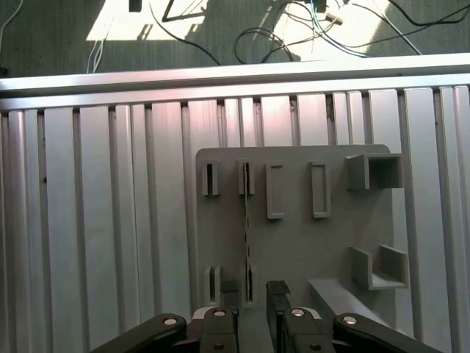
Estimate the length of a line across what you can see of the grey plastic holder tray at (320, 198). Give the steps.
Actual span ≈ 21.3 cm
Edges: (191, 251), (392, 245)
Apparent span = sqrt((392 - 191)^2 + (251 - 245)^2) = 201 px
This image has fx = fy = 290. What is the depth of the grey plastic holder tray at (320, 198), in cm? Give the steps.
Distance = focal length * actual span / apparent span = 290 * 21.3 / 201 = 30.7 cm
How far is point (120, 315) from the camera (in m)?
0.311
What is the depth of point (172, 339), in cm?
9.6
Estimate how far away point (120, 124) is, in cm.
31.8
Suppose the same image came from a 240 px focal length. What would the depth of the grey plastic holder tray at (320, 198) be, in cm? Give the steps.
Distance = focal length * actual span / apparent span = 240 * 21.3 / 201 = 25.4 cm
